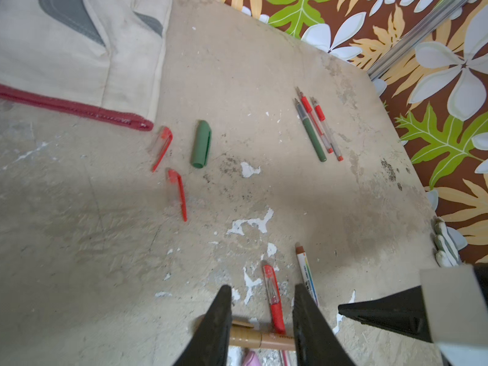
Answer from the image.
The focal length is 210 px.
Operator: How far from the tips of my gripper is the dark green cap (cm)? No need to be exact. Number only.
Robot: 18
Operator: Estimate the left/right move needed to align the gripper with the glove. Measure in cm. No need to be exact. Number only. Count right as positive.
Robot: -18
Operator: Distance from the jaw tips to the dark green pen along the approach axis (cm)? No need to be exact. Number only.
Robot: 29
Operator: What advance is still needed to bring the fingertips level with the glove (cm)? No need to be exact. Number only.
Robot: 15
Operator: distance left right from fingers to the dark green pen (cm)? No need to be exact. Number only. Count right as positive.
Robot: 9
